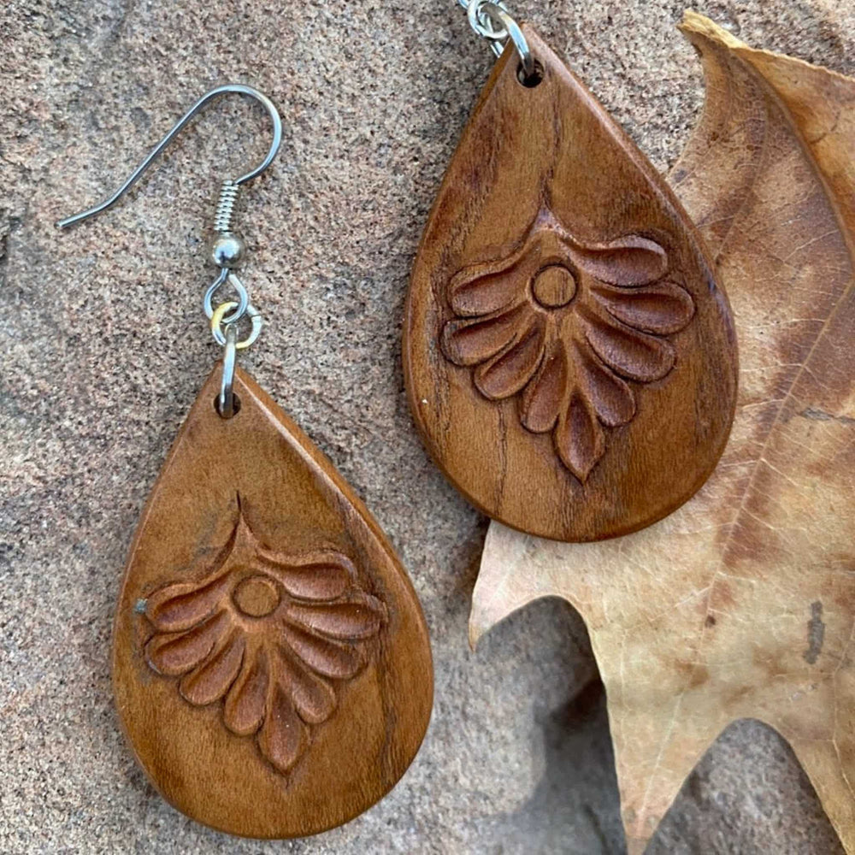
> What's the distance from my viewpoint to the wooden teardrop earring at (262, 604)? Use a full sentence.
Looking through the camera, the wooden teardrop earring at (262, 604) is about 15.3 centimeters away.
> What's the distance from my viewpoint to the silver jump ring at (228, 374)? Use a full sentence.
Looking through the camera, the silver jump ring at (228, 374) is about 15.2 centimeters away.
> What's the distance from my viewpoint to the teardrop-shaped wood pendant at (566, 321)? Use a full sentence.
Looking through the camera, the teardrop-shaped wood pendant at (566, 321) is about 15.5 centimeters away.
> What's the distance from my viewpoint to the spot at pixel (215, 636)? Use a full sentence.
Looking through the camera, the spot at pixel (215, 636) is about 15.2 centimeters away.
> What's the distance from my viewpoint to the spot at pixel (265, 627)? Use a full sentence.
Looking through the camera, the spot at pixel (265, 627) is about 15.3 centimeters away.
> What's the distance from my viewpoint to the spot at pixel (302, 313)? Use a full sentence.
Looking through the camera, the spot at pixel (302, 313) is about 15.9 centimeters away.
